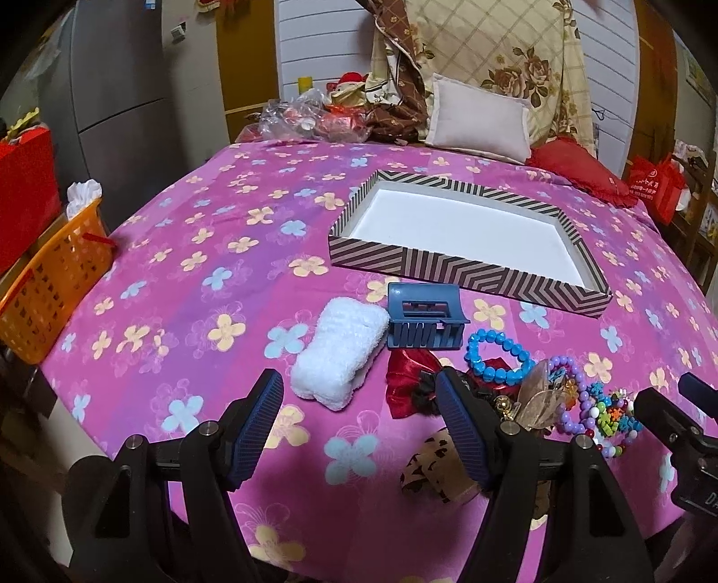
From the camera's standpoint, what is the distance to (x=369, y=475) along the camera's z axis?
0.502 ft

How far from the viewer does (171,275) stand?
12.01 inches

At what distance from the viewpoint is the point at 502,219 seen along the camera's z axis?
0.383 metres

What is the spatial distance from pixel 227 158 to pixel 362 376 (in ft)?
2.364

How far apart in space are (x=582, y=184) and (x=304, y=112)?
0.991 m

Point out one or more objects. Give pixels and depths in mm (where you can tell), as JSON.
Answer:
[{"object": "blue bead bracelet", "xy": [501, 357]}, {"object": "striped box", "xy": [453, 269], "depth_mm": 259}, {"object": "red cushion", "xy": [579, 173], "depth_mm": 590}, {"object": "red scrunchie", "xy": [406, 381], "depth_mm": 186}, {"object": "orange basket", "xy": [50, 287]}, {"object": "grey fridge", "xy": [121, 90]}]

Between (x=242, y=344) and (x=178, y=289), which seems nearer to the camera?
(x=242, y=344)

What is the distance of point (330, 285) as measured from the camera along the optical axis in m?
0.283

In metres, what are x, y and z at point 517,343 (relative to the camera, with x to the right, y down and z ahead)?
(0.145, 0.038, 0.223)

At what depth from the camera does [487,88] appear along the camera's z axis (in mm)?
795

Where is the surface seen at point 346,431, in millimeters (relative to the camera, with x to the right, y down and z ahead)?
(-9, 89, 176)

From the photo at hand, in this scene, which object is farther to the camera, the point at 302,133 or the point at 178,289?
the point at 302,133

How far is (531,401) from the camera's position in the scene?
139 millimetres

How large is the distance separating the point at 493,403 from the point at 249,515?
0.176 metres

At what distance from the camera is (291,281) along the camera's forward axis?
0.287 m

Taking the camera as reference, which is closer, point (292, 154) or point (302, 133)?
point (292, 154)

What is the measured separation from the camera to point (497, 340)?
0.222 meters

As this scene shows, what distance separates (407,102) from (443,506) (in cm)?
111.4
